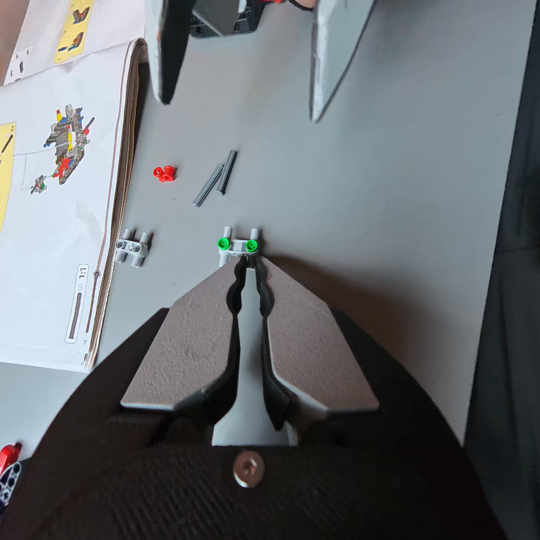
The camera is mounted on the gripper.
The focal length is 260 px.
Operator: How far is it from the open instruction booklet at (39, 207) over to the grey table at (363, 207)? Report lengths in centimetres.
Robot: 25.1 cm
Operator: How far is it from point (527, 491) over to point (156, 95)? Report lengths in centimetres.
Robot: 21.4 cm
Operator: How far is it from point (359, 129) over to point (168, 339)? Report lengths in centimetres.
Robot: 15.6 cm
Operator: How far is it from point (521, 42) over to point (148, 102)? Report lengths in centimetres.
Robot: 23.7 cm
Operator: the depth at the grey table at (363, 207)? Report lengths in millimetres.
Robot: 149 mm
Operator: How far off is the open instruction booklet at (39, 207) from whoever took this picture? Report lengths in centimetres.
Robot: 21.1 cm
